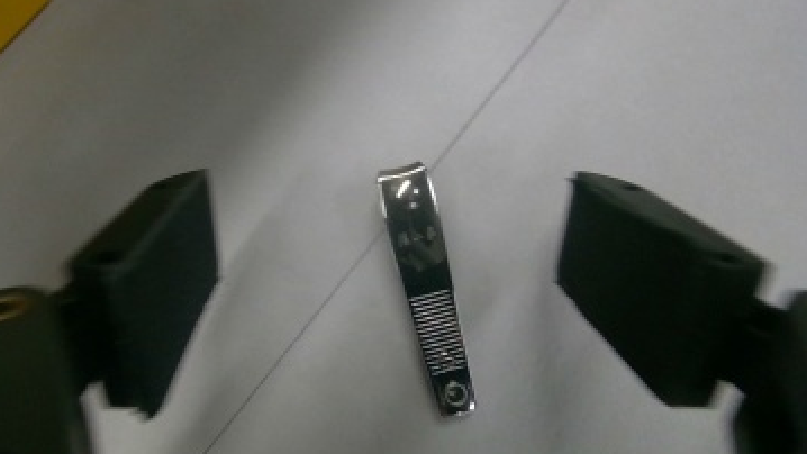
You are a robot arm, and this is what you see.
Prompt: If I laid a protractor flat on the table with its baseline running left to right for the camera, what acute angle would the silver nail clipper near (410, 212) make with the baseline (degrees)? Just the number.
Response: 77

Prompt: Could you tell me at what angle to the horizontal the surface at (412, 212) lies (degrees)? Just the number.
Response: 10

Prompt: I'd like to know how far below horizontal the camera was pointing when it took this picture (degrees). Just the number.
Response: 79

